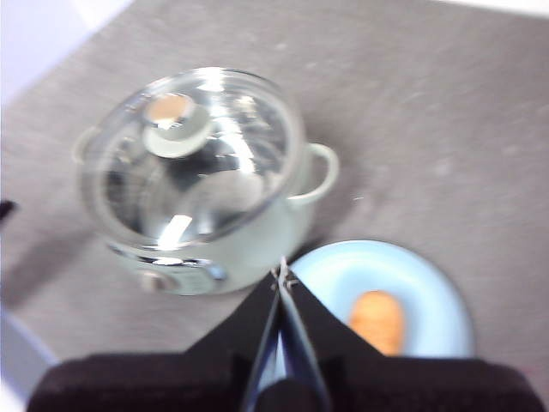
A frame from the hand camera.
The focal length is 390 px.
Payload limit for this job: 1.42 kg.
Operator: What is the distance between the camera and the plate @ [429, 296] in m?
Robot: 0.407 metres
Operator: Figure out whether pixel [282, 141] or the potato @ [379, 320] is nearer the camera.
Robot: the potato @ [379, 320]
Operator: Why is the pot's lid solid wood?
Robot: It isn't; it's see-through
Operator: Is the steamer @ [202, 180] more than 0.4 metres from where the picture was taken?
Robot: yes
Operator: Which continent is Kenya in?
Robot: Kenya is in Africa.
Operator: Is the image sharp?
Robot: No, it's somewhat blurry
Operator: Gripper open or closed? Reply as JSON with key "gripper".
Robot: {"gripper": "closed"}
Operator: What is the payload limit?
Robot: 1.42 kg
